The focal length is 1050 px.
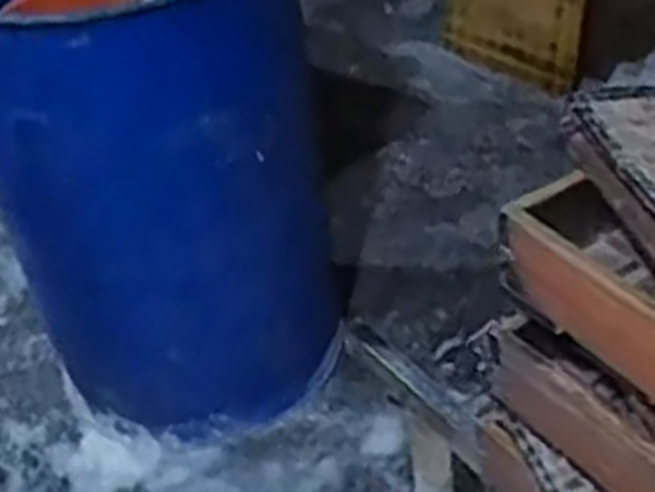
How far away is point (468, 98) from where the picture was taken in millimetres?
2710

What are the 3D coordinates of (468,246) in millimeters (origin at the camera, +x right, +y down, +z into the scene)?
(310, 0, 2288)

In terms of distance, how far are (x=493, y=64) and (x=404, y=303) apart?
0.869 metres

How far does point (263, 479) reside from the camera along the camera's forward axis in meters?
1.946

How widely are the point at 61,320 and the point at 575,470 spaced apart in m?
1.080

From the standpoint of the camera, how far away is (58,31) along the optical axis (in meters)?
1.430

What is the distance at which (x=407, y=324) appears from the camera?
2089mm

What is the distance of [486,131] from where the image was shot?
2.575m

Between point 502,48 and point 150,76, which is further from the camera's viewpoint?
point 502,48

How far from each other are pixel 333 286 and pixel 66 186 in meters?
0.708

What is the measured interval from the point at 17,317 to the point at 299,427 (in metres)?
0.707

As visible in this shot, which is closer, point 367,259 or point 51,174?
point 51,174

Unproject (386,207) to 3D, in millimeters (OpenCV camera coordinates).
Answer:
(136, -88, 2388)

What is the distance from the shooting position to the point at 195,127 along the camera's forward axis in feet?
5.087

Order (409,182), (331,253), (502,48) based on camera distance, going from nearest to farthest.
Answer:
(331,253), (409,182), (502,48)

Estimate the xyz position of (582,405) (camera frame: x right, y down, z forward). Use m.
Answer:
(0.239, 0.149, 0.975)

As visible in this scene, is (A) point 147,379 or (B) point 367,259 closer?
(A) point 147,379

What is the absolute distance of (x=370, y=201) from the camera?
2.393m

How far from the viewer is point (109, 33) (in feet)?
4.640

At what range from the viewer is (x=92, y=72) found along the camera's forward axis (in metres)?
1.457

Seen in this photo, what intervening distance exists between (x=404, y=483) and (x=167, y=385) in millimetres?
459

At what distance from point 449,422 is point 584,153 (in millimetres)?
553

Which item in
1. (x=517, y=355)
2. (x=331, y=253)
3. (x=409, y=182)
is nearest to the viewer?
(x=517, y=355)
